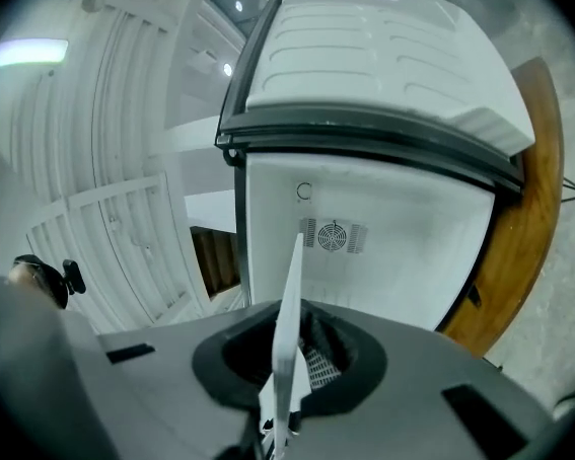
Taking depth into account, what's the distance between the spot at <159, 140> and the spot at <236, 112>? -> 175.6 centimetres
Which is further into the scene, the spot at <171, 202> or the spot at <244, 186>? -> the spot at <171, 202>
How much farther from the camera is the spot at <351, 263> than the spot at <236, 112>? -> 29.4 centimetres
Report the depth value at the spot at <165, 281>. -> 172.7 centimetres
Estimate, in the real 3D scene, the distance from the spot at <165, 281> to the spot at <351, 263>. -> 232.0 centimetres
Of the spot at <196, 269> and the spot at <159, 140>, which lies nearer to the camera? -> the spot at <159, 140>
